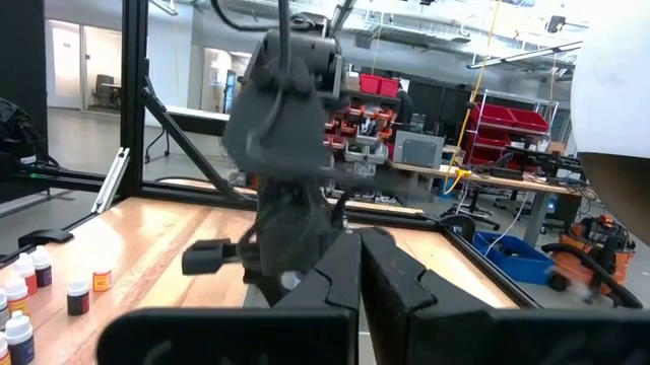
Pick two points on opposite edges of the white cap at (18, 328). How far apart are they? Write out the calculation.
Physical span ≈ 2.6 cm
Edge pixels: (18, 310), (18, 343)
Span in the image = 343 − 310 = 33 px
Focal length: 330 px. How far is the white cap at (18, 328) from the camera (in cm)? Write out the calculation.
Depth = focal length × physical span ÷ span in the image = 330 × 2.6 ÷ 33 = 26.0 cm
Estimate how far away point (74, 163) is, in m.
2.878
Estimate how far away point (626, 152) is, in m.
0.133
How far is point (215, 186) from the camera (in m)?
0.730
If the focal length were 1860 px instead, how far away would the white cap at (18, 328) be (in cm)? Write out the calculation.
Depth = focal length × physical span ÷ span in the image = 1860 × 2.6 ÷ 33 = 146.5 cm
